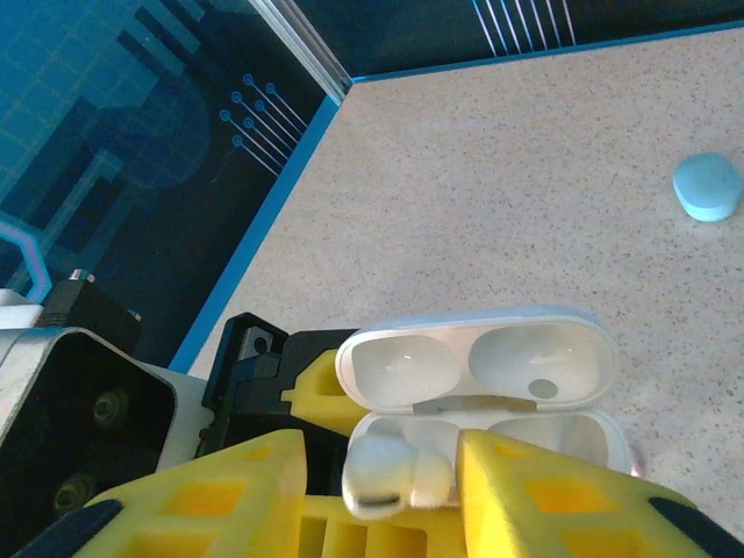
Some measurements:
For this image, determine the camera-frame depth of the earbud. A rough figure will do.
9cm
